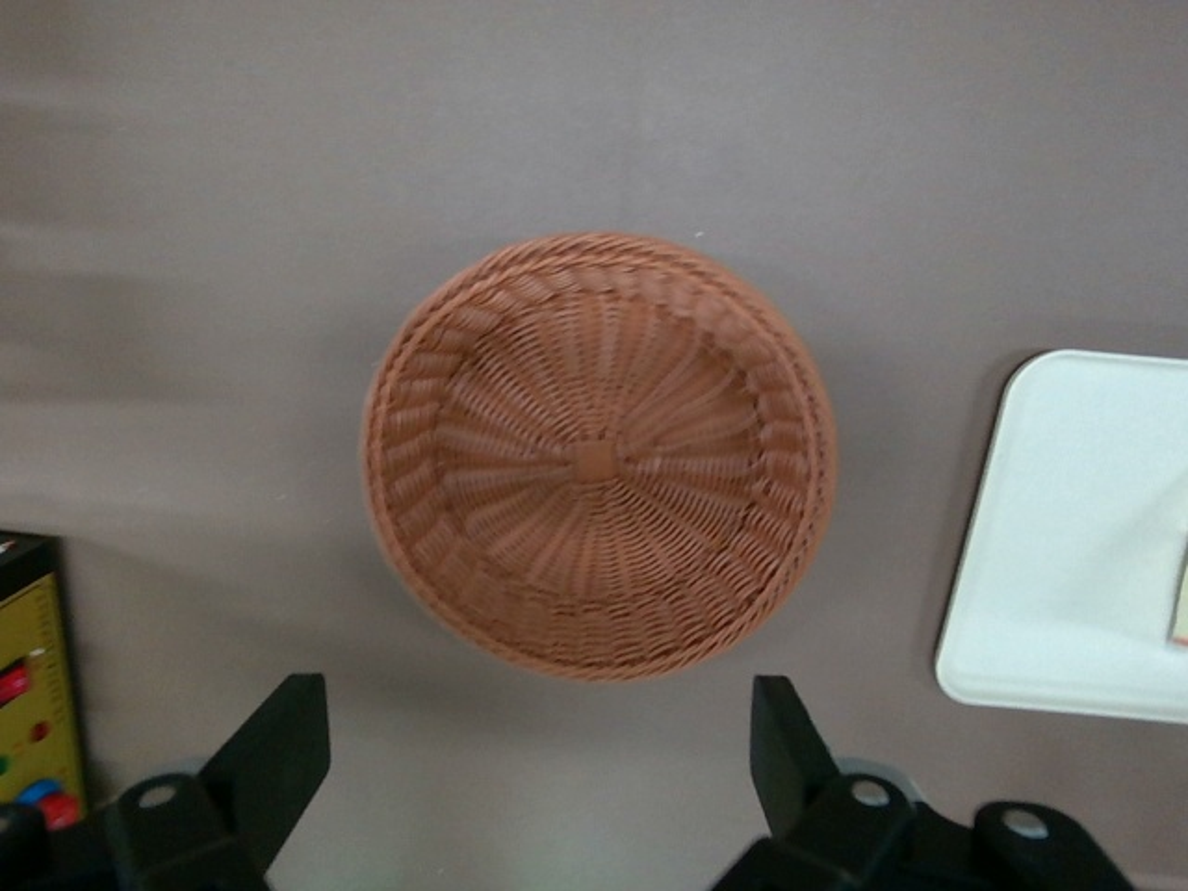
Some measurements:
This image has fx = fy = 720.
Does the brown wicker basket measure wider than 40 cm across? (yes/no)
no
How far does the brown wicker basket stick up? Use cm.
around 6.0 cm
